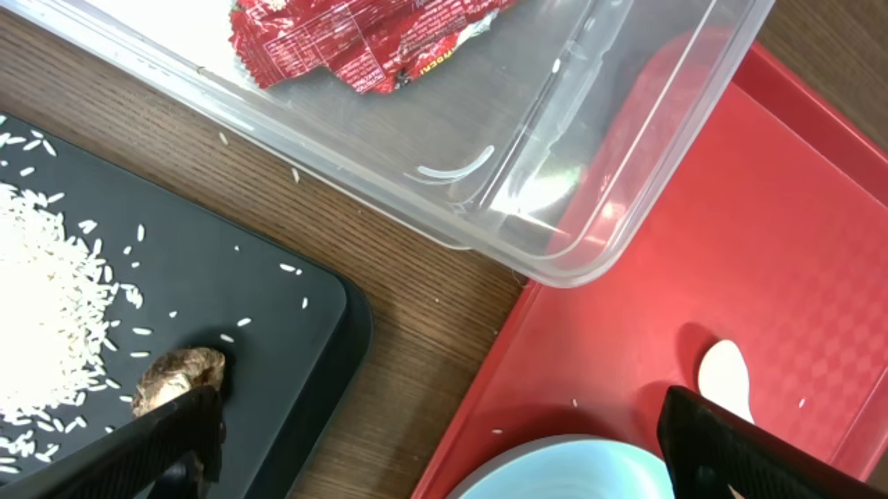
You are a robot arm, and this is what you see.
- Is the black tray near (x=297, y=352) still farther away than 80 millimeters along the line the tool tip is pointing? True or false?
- True
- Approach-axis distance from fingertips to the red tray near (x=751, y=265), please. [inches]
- About 6.7 inches
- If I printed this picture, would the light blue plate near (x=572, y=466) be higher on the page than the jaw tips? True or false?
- False
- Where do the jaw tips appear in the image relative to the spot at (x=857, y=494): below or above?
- Above
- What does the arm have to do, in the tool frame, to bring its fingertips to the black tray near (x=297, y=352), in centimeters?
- 7.1 centimeters to the left, 6.8 centimeters down, 10.3 centimeters forward
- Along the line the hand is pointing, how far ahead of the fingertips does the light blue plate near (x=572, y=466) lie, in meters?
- About 0.108 meters
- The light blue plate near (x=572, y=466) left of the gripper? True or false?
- False
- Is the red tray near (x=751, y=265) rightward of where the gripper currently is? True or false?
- True
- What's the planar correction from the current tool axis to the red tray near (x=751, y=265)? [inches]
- 7.3 inches to the right, 2.2 inches down
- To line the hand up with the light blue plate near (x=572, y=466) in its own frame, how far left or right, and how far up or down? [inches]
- 2.9 inches to the right, 6.1 inches down
